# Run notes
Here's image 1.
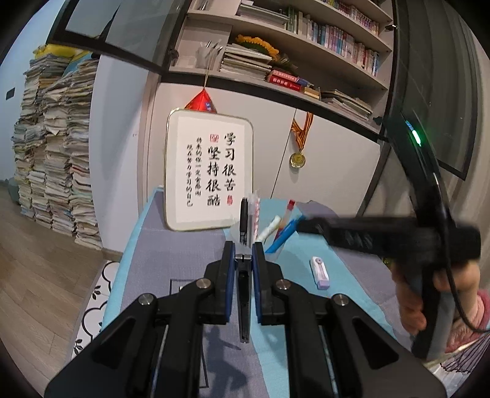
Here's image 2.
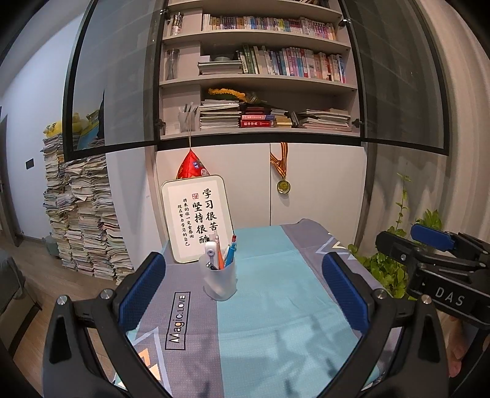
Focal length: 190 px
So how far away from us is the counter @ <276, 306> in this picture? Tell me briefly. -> Measured from the camera, the counter @ <276, 306> is 34.5 cm away.
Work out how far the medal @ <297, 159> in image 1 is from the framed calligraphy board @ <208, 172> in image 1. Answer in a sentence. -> Measured point to point, the medal @ <297, 159> in image 1 and the framed calligraphy board @ <208, 172> in image 1 are 45.1 cm apart.
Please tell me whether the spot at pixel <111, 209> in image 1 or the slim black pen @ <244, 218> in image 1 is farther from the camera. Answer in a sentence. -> Comparing the spot at pixel <111, 209> in image 1 with the slim black pen @ <244, 218> in image 1, the object at greater depth is the spot at pixel <111, 209> in image 1.
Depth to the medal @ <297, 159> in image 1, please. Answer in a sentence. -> The medal @ <297, 159> in image 1 appears at a camera distance of 70.4 cm.
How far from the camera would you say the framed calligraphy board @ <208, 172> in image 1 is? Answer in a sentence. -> The framed calligraphy board @ <208, 172> in image 1 lies at roughly 36.2 cm from the camera.
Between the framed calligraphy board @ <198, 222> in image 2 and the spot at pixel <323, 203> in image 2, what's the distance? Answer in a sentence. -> The Euclidean distance from the framed calligraphy board @ <198, 222> in image 2 to the spot at pixel <323, 203> in image 2 measures 63.9 cm.
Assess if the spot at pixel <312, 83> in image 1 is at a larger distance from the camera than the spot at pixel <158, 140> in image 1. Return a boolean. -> True
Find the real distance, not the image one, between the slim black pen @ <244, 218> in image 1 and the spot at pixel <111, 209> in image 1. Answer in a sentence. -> The vector from the slim black pen @ <244, 218> in image 1 to the spot at pixel <111, 209> in image 1 has a length of 67.0 cm.
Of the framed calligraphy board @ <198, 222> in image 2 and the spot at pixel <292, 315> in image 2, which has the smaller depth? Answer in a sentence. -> Between the framed calligraphy board @ <198, 222> in image 2 and the spot at pixel <292, 315> in image 2, the one that comes first in depth is the spot at pixel <292, 315> in image 2.
